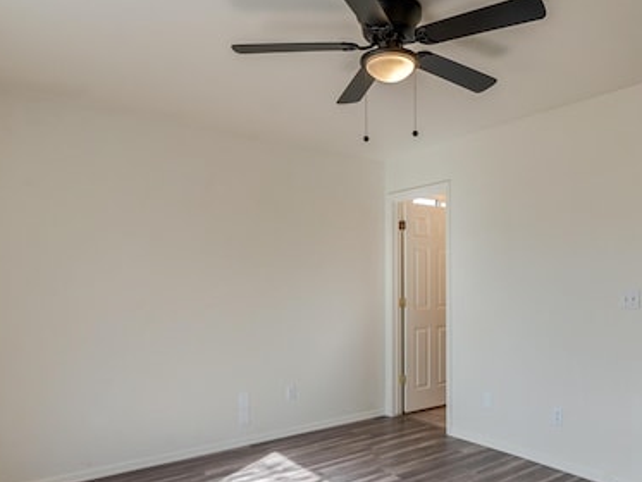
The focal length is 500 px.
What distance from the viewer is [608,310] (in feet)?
9.67

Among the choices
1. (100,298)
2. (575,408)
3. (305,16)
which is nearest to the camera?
(305,16)

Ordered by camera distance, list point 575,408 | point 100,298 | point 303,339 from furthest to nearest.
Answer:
point 303,339, point 100,298, point 575,408

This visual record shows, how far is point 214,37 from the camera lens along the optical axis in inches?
103

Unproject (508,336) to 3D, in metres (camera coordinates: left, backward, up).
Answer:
(-1.43, -3.60, -0.73)

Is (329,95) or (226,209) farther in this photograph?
(226,209)

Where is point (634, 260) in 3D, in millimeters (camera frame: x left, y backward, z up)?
(-1926, -2827, -118)

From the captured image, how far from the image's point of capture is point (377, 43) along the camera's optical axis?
216 cm

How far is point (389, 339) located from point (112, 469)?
98.2 inches

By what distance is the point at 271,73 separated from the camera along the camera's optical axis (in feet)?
9.76

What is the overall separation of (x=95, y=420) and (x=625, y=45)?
12.9 feet

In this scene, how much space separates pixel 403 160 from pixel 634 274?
243 centimetres

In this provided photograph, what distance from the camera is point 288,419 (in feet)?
14.0

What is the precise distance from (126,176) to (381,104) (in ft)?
6.06

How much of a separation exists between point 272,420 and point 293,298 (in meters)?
1.03

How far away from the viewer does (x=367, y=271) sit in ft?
15.8

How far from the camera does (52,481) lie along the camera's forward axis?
3393mm

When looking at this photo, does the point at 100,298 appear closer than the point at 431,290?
Yes

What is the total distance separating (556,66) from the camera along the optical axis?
267 centimetres

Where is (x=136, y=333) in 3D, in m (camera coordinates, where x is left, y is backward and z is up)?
(1.27, -3.74, -0.66)

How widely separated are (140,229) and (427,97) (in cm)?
220

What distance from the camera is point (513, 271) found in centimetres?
359

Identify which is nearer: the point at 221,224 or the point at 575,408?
the point at 575,408
